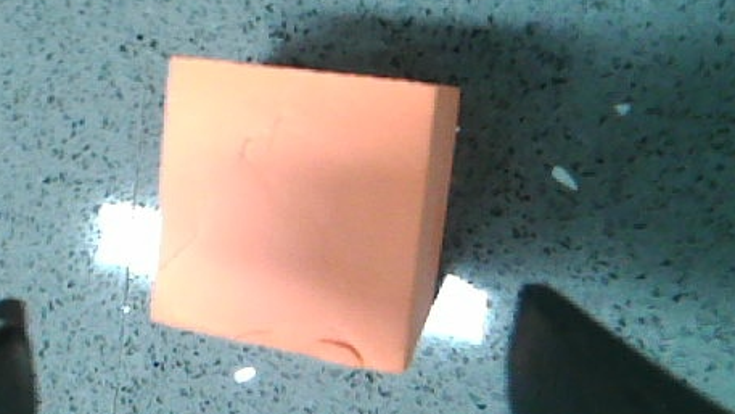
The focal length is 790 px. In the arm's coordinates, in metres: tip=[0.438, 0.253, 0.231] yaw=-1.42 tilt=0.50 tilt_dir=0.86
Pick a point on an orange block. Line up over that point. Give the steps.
Orange block: pixel (303, 179)
Going straight down, the gripper lands at: (367, 293)
Offset right in the image: about -0.014 m
Offset up in the image: about 0.023 m
Image right, in the arm's axes = (cos(yaw), sin(yaw)) = (cos(-1.42), sin(-1.42)) = (0.150, -0.989)
Image up, in the arm's axes = (-sin(yaw), cos(yaw)) = (0.989, 0.150)
Move = offset right * image right + offset up * image up = -0.014 * (0.150, -0.989) + 0.023 * (0.989, 0.150) = (0.021, 0.017) m
Goal = tip + move = (0.438, 0.253) + (0.021, 0.017) = (0.459, 0.270) m
Length of the move = sqrt(0.021^2 + 0.017^2) = 0.027 m
Lined up before the move (within 0.02 m)? 0.027 >= 0.02, so no
